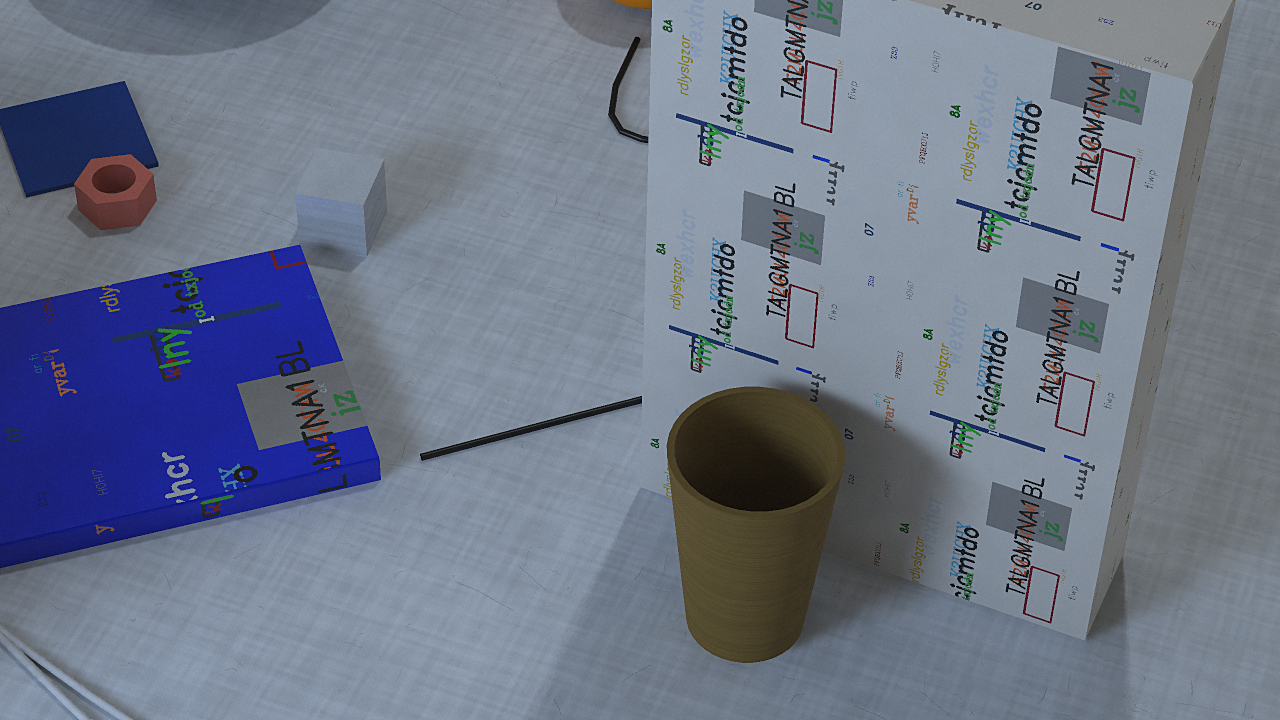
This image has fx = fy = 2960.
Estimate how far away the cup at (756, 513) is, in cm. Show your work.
Real size: about 11.5 cm
Edge pixels: (756, 387), (756, 661)
Size in pixels = 661 - 387 = 274 px
Distance from the camera = focal length * real size / size in pixels = 2960 * 11.5 / 274 = 124.2 cm
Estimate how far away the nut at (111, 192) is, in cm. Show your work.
Real size: about 3.6 cm
Edge pixels: (76, 197), (154, 187)
Size in pixels = sqrt((154 - 76)^2 + (197 - 187)^2) = 79 px
Distance from the camera = focal length * real size / size in pixels = 2960 * 3.6 / 79 = 134.9 cm
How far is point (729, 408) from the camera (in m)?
1.186
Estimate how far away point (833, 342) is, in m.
1.171
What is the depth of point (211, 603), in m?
1.232
